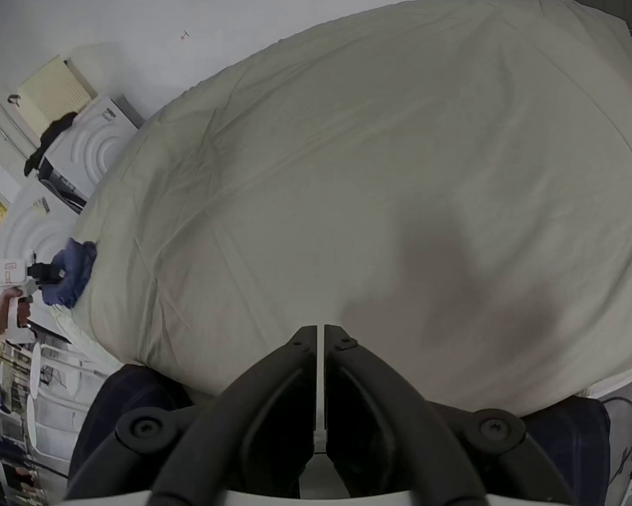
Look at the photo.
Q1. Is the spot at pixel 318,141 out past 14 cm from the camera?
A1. yep

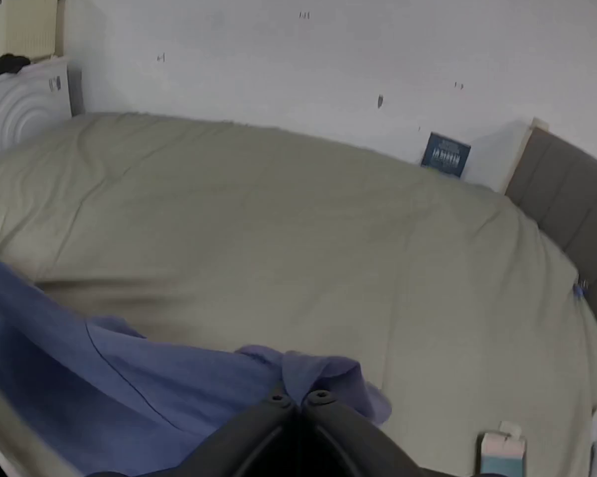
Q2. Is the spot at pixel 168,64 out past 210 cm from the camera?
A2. nope

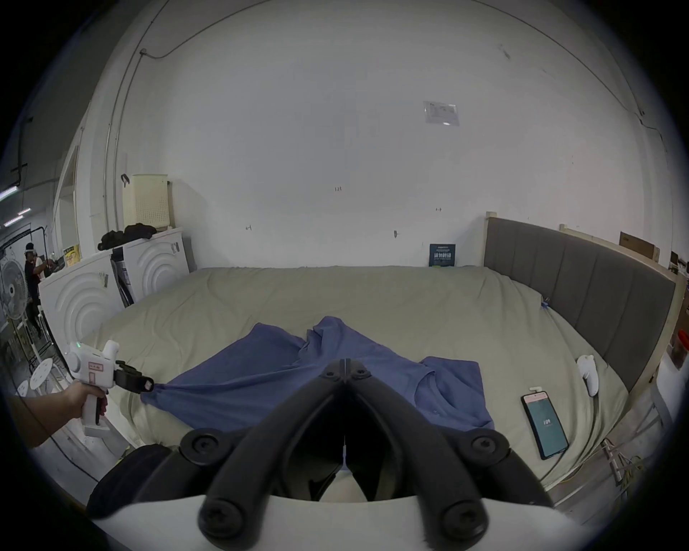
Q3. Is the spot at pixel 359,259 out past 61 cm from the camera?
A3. yep

